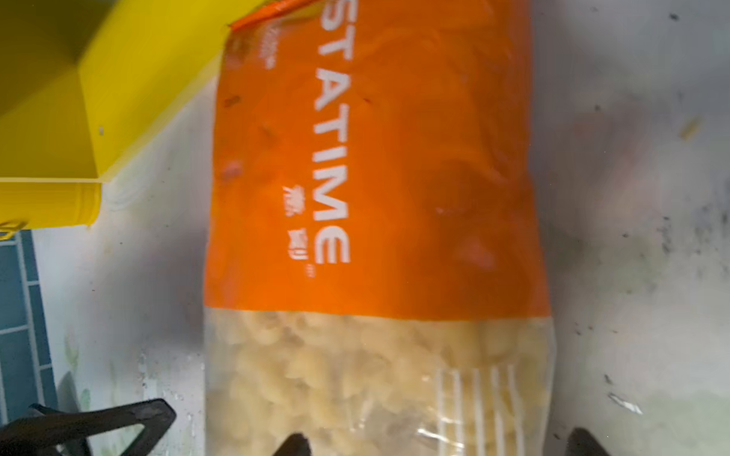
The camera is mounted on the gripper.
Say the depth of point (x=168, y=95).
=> About 35.3 cm from the camera.
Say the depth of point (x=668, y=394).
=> About 13.4 cm from the camera.
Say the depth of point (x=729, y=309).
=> About 12.0 cm from the camera.
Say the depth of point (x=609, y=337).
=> About 14.7 cm from the camera.
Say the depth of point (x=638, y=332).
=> About 14.0 cm from the camera.
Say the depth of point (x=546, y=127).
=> About 15.7 cm from the camera.
